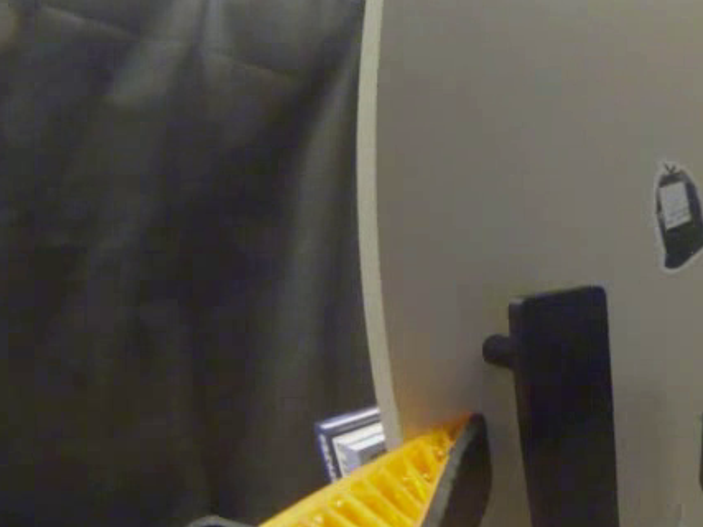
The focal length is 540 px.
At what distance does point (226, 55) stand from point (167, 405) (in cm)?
68.3

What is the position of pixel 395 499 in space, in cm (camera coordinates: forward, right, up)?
(11.9, 0.5, -6.4)

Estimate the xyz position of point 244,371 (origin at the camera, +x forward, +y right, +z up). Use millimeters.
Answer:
(960, -209, -218)

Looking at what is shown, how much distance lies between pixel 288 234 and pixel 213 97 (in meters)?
0.321

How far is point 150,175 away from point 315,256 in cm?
38.5

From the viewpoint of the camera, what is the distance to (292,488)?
99.0cm

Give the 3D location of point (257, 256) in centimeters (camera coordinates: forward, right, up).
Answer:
(99.4, -17.7, 1.2)

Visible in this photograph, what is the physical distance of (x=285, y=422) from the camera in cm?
100.5

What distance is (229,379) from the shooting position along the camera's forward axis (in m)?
0.940

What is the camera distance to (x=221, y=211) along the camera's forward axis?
942mm

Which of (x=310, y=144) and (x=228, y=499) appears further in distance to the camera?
(x=310, y=144)

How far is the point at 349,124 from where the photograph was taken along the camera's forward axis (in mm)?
1151

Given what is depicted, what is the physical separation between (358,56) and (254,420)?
88.9 centimetres

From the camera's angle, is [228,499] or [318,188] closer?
[228,499]

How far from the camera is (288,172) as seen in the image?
3.418ft

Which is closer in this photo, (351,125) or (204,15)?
(204,15)

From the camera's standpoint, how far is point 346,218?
1141 millimetres

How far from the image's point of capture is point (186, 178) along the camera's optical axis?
0.895 metres

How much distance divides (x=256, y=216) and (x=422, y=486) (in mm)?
904

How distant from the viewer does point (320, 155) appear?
3.598 feet

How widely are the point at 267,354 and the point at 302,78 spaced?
0.606 m
